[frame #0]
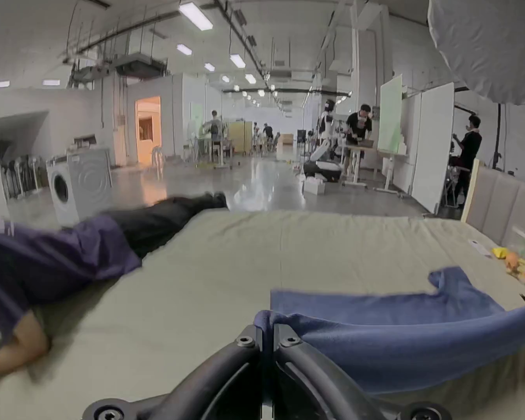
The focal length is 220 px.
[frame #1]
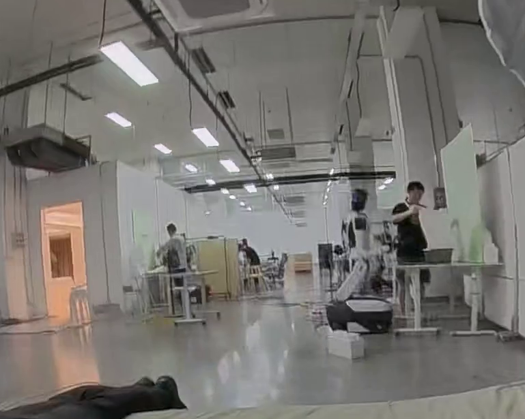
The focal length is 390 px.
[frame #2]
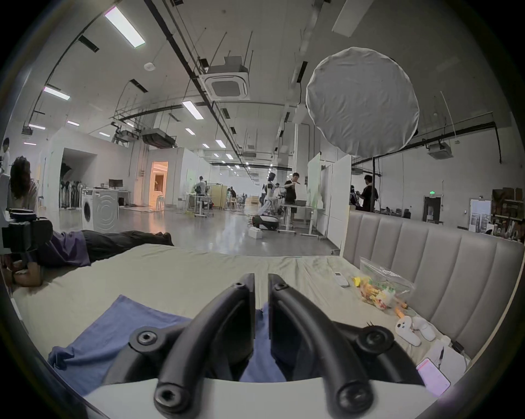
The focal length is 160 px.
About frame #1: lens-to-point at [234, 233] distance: 7.67 m
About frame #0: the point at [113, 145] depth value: 5.88 m
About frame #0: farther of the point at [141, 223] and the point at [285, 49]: the point at [285, 49]
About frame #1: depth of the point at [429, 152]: 5.80 m
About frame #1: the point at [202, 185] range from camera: 7.81 m
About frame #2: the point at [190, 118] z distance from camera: 5.94 m
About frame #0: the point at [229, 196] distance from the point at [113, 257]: 2.75 m
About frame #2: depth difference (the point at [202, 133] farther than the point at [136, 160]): 1.49 m
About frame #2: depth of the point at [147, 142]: 5.34 m
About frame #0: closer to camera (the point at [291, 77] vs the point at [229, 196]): the point at [229, 196]
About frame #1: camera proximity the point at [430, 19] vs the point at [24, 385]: the point at [24, 385]
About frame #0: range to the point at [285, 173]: 4.75 m
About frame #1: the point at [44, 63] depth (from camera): 5.78 m
